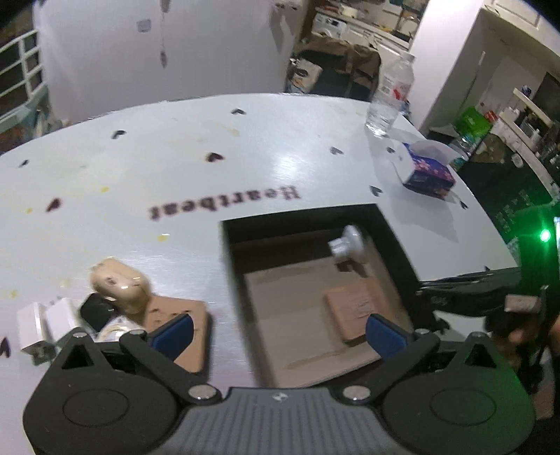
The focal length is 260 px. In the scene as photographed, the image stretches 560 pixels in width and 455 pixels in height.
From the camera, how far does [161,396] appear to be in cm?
5.5

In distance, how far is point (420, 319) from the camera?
0.877 ft

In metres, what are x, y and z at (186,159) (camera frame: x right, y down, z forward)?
(-0.155, -0.160, 0.397)

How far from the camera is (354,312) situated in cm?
28.7

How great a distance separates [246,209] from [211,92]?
993mm

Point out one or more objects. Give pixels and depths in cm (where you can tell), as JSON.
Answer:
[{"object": "black open box", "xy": [229, 245]}, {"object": "wooden coaster", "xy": [357, 308], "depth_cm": 29.1}, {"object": "white suction knob", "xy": [350, 245], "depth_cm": 31.7}, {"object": "water bottle", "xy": [389, 98]}, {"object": "beige earbud case", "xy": [119, 287], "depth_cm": 22.7}]

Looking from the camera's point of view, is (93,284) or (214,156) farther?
(214,156)

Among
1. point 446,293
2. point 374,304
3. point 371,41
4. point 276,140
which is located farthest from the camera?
point 371,41

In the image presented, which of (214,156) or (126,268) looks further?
(214,156)

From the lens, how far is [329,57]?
37.14 inches

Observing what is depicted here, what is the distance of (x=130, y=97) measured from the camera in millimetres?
868

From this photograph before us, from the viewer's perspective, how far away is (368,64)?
0.993 metres

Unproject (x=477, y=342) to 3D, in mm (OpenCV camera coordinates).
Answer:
(74, 33, 73)

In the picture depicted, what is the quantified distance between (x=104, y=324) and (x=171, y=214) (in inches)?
6.81

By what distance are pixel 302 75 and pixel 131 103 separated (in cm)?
79.9

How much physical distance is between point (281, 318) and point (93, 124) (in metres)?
0.569

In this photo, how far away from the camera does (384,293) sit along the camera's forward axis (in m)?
0.308

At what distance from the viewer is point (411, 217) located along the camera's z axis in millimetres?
422
